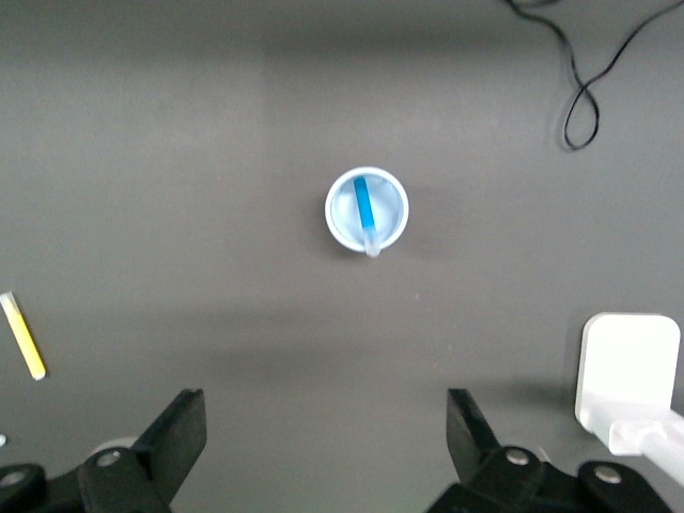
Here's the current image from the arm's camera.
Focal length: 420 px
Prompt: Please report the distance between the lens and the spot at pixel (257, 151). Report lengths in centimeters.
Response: 54.1

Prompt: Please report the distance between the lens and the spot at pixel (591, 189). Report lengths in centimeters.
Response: 52.7

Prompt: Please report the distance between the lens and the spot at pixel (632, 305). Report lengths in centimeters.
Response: 55.0

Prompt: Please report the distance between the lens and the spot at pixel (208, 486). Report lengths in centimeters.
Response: 63.1

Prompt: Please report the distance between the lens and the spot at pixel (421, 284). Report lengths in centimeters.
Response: 56.0

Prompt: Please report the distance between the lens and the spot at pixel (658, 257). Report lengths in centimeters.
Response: 53.7

